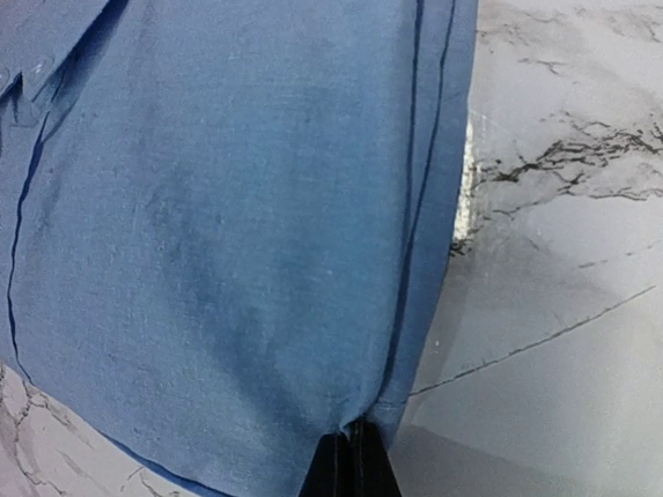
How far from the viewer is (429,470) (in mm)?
91

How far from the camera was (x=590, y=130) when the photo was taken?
0.084 meters

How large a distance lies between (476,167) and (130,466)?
0.525ft

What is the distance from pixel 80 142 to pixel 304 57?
3.85 inches

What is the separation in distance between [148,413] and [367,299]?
8.5cm

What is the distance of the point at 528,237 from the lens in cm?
8.8

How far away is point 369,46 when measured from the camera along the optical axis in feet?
0.298

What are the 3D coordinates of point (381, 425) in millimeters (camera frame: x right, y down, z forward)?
(13, 45, 95)

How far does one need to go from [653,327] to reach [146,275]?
0.473 feet

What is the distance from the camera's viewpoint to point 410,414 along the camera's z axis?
0.310 feet

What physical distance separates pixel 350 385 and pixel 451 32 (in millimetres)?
93

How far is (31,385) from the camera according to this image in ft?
0.508

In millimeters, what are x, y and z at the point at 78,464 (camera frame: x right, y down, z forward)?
(-117, 99, 140)

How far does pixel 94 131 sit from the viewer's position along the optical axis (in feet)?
0.424

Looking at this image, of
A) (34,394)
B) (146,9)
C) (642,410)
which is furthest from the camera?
(34,394)

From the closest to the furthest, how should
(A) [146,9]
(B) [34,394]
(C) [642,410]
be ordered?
(C) [642,410] < (A) [146,9] < (B) [34,394]

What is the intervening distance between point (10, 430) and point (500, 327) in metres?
0.259

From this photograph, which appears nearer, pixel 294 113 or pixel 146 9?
pixel 294 113

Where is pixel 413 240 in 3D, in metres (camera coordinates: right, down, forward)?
(0.019, -0.002, 0.091)

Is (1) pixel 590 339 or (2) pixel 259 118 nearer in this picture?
(1) pixel 590 339

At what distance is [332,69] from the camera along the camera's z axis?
9.5cm

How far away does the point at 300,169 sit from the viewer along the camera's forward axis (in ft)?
0.326
